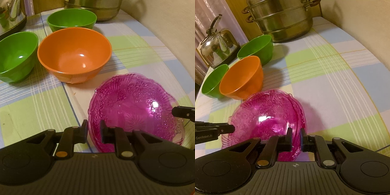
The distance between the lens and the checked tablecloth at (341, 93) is 249 millimetres.
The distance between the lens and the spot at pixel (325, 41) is 391 millimetres.
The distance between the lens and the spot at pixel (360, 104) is 218 millimetres.
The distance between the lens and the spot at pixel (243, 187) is 34 millimetres.
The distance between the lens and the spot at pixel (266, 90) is 326 millimetres.
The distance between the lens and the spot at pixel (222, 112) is 345 millimetres.
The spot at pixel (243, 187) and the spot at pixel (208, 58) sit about 687 millimetres from each other.
